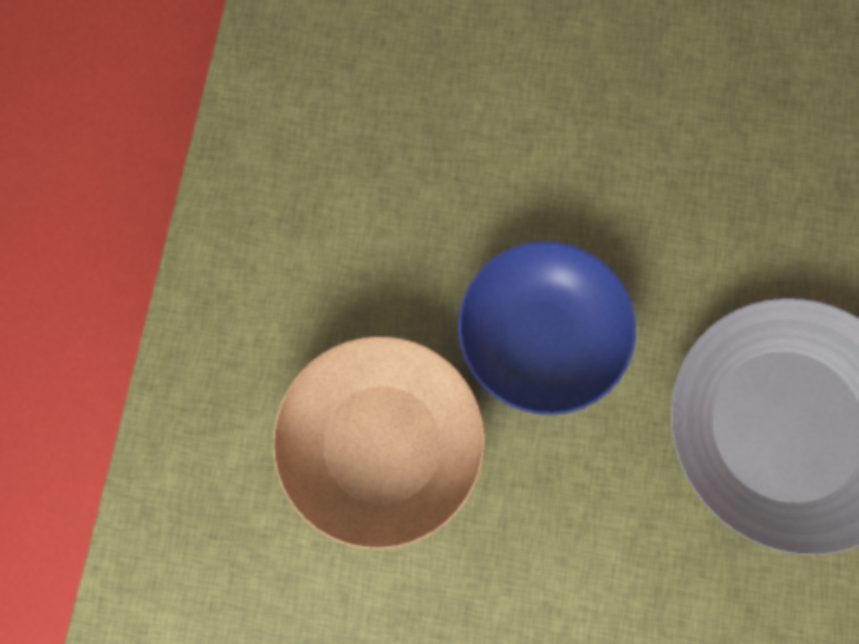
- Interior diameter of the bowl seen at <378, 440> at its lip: 195 millimetres
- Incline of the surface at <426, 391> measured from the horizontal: 34 deg
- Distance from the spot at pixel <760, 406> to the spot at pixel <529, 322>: 246 millimetres
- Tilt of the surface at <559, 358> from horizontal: 1 deg
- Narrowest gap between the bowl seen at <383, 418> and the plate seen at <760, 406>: 184 millimetres
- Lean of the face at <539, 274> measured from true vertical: 53 deg
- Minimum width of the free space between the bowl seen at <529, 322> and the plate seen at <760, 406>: 51 millimetres
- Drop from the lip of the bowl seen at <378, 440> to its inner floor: 55 millimetres
